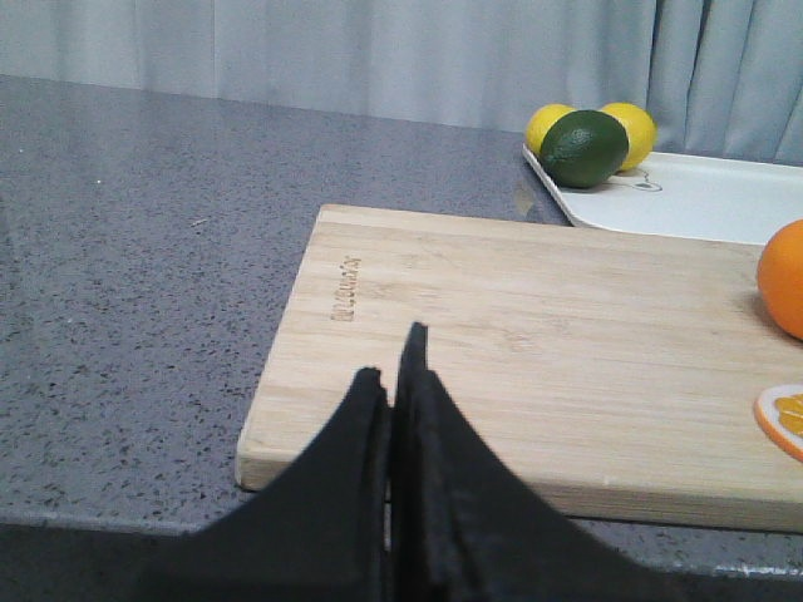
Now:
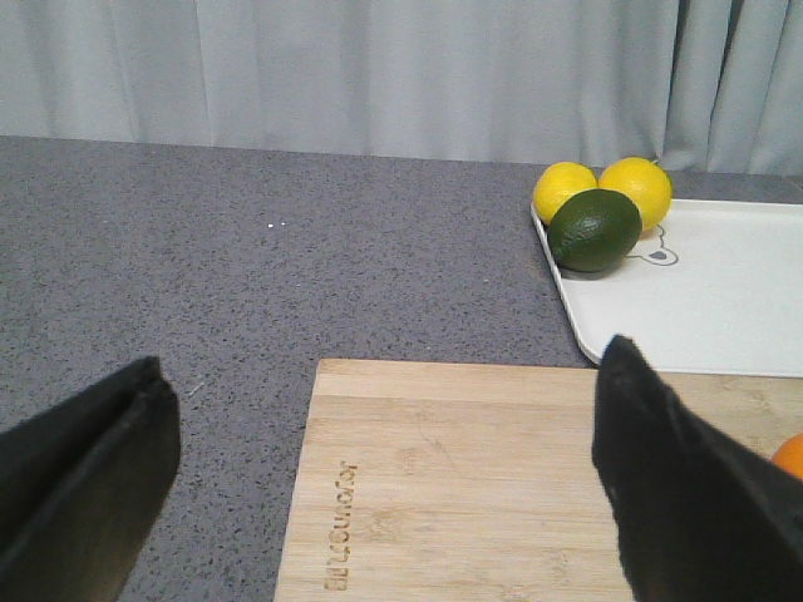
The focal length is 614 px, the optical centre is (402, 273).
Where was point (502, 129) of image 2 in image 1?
[494, 96]
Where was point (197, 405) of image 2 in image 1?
[199, 231]
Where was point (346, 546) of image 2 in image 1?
[352, 299]
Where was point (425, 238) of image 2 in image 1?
[422, 162]
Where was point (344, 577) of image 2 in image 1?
[350, 314]
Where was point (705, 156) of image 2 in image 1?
[683, 133]
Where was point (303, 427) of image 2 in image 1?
[304, 251]
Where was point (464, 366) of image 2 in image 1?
[463, 217]
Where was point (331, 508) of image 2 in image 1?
[336, 279]
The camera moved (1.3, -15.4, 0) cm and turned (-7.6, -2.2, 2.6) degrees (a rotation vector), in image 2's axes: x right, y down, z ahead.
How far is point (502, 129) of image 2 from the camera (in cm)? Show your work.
Same point in image 1: (494, 96)
Lens distortion: small
Without the rotation = (494, 96) rotated by (7.6, 2.2, -2.6) degrees = (513, -3)
Shift in y = -3 - 129 = -132 px
Pixels from centre = -3 - 273 = -276 px
Depth = (focal length * move down - pixels from centre * move ahead) / shift = (614 * (-15.4) - (-276) * 0) / (-132) = (-9455.6 - 0) / (-132) = -9455.6 / (-132) = 71.6 cm
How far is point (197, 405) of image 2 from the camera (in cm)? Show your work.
Same point in image 1: (199, 231)
Lens distortion: small
Without the rotation = (199, 231) rotated by (7.6, 2.2, -2.6) degrees = (218, 158)
Shift in y = 158 - 405 = -247 px
Pixels from centre = 158 - 273 = -115 px
Depth = (focal length * move down - pixels from centre * move ahead) / shift = (614 * (-15.4) - (-115) * 0) / (-247) = (-9455.6 - 0) / (-247) = -9455.6 / (-247) = 38.3 cm
